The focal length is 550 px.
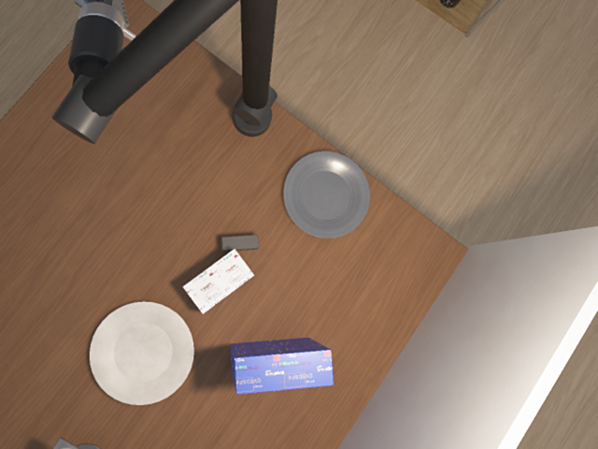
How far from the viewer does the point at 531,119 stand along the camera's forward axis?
6.539 ft

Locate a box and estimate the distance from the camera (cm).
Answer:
(280,365), 93.0 cm

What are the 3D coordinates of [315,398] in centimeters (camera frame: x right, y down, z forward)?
(3.4, 36.5, 115.9)

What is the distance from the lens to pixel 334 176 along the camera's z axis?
1.214 metres

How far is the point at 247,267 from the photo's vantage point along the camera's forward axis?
1086 mm

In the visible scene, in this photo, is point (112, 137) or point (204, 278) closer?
point (204, 278)

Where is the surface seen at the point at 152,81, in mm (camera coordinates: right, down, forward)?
(-313, -305, 1179)

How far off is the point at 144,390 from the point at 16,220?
0.428 meters

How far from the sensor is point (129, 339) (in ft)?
3.646

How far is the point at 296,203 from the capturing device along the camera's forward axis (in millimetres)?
1188

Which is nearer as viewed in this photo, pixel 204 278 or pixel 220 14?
pixel 220 14

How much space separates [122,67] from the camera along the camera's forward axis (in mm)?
696

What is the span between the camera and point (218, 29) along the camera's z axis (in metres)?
1.851

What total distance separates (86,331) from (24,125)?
0.439 metres

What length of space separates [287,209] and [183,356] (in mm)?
371

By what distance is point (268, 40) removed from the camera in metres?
0.801

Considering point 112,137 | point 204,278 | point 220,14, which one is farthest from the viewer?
point 112,137

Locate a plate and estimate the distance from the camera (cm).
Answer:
(326,195), 120.6 cm

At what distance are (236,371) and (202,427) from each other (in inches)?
10.90
